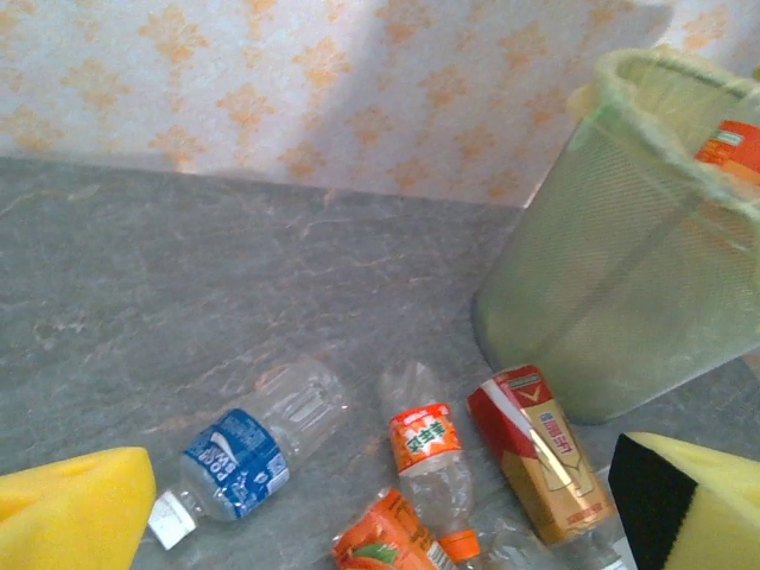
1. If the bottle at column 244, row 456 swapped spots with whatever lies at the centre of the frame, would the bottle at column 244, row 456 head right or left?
right
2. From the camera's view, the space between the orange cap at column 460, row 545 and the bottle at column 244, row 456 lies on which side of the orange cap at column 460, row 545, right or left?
left
